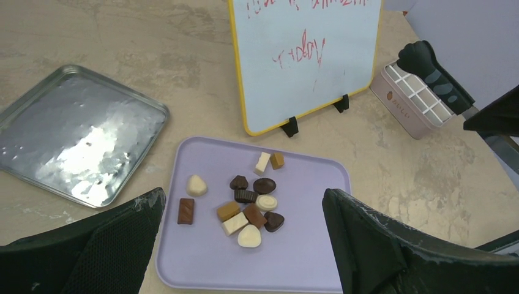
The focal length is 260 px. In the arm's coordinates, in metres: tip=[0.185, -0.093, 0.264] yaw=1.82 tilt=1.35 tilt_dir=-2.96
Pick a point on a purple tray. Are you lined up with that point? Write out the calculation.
Purple tray: pixel (204, 261)
Going straight down, the gripper lands at: (204, 253)
Offset right in the picture: about 0.001 m
Offset up in the picture: about -0.011 m
Picture right, in the arm's axes = (cos(yaw), sin(yaw)) = (cos(1.82), sin(1.82)) = (-0.247, 0.969)
Picture up, in the arm's axes = (-sin(yaw), cos(yaw)) = (-0.969, -0.247)
Move = offset right * picture right + offset up * picture up = 0.001 * (-0.247, 0.969) + (-0.011) * (-0.969, -0.247) = (0.010, 0.004) m
Goal = tip + move = (0.185, -0.093) + (0.010, 0.004) = (0.195, -0.089) m
Distance to move = sqrt(0.010^2 + 0.004^2) = 0.011 m
Lined up (within 0.02 m)? 0.011 < 0.02, so yes
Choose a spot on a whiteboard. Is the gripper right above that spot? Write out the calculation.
Whiteboard: pixel (305, 40)
Going straight down, the gripper lands at: (204, 253)
Offset right in the picture: about 0.118 m
Offset up in the picture: about 0.316 m
Picture right, in the arm's axes = (cos(yaw), sin(yaw)) = (cos(1.82), sin(1.82)) = (-0.247, 0.969)
Picture up, in the arm's axes = (-sin(yaw), cos(yaw)) = (-0.969, -0.247)
Move = offset right * picture right + offset up * picture up = 0.118 * (-0.247, 0.969) + 0.316 * (-0.969, -0.247) = (-0.335, 0.036) m
Goal = tip + move = (0.185, -0.093) + (-0.335, 0.036) = (-0.150, -0.057) m
Distance to move = sqrt((-0.335)^2 + 0.036^2) = 0.337 m
Lined up (within 0.02 m)? 0.337 >= 0.02, so no
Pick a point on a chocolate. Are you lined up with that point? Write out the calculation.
Chocolate: pixel (264, 186)
Going straight down, the gripper lands at: (204, 253)
Offset right in the picture: about 0.081 m
Offset up in the picture: about 0.100 m
Picture right, in the arm's axes = (cos(yaw), sin(yaw)) = (cos(1.82), sin(1.82)) = (-0.247, 0.969)
Picture up, in the arm's axes = (-sin(yaw), cos(yaw)) = (-0.969, -0.247)
Move = offset right * picture right + offset up * picture up = 0.081 * (-0.247, 0.969) + 0.100 * (-0.969, -0.247) = (-0.117, 0.054) m
Goal = tip + move = (0.185, -0.093) + (-0.117, 0.054) = (0.068, -0.039) m
Distance to move = sqrt((-0.117)^2 + 0.054^2) = 0.129 m
Lined up (within 0.02 m)? 0.129 >= 0.02, so no
